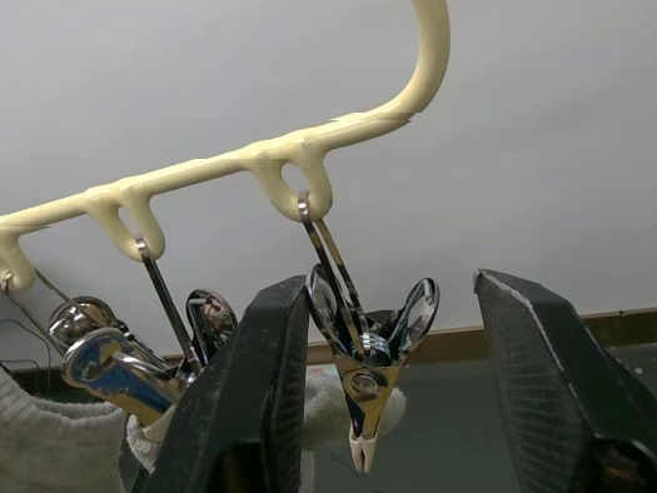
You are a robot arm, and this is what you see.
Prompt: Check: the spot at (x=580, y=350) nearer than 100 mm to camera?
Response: Yes.

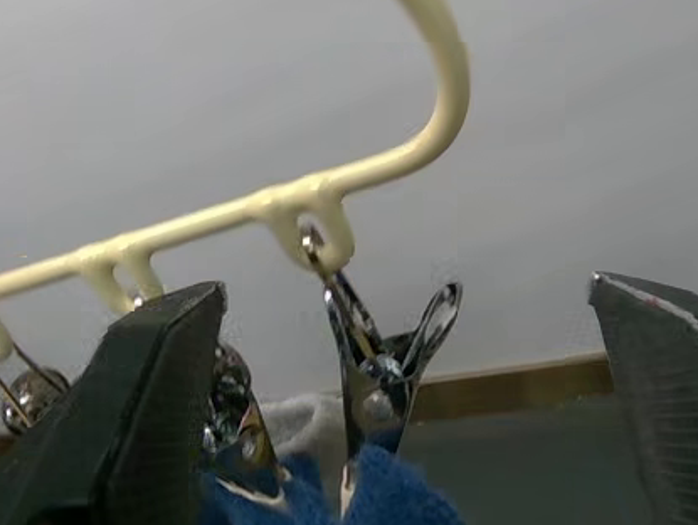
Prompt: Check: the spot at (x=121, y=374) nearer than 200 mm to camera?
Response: Yes.

